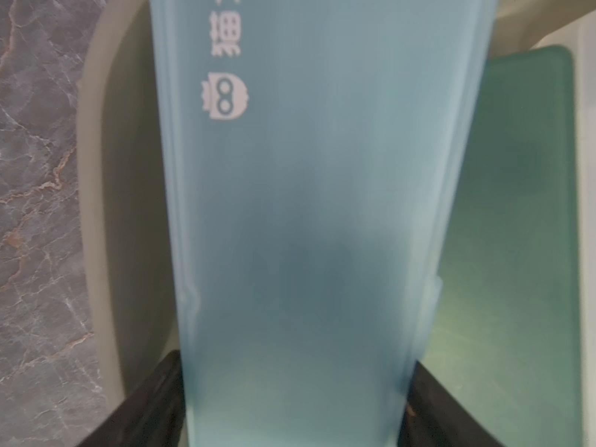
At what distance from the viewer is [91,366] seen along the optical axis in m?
0.155

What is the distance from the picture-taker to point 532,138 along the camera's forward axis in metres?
0.100

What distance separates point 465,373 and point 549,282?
47mm

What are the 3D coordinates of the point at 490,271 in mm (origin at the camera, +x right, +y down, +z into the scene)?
(77, 18, 106)

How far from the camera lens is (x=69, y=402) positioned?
159mm

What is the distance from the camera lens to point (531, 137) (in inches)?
3.95

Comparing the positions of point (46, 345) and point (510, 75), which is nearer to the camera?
point (510, 75)

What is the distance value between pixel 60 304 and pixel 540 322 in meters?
0.251

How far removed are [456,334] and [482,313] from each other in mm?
13

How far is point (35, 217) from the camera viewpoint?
142mm

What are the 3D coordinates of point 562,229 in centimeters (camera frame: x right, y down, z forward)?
(10.1, 0.2, 10.3)

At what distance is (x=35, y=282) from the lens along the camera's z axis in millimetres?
148

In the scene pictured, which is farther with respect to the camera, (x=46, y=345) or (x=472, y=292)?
(x=46, y=345)

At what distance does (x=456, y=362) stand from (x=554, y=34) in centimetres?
13.0

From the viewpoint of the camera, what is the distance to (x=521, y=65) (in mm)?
98

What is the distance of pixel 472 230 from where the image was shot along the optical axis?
0.104m

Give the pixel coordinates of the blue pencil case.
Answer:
(307, 194)
